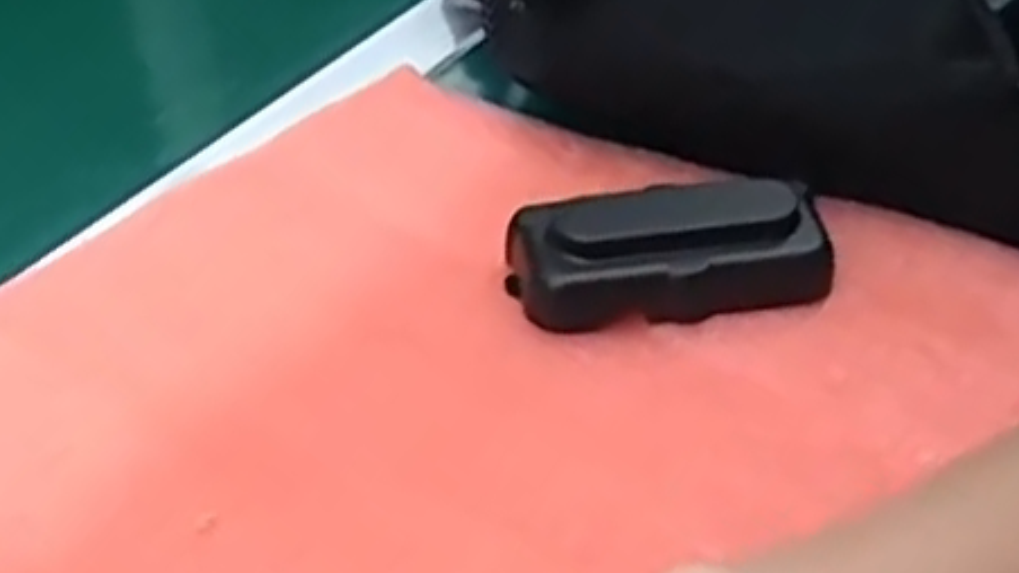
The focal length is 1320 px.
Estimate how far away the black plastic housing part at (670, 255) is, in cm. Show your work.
Edges: (507, 276), (830, 238)
Physical size ≈ 11.0 cm
Size in the image = √((830 − 507)² + (276 − 238)²) = 325 px
Distance = focal length × physical size / size in the image = 1320 × 11.0 / 325 = 44.7 cm
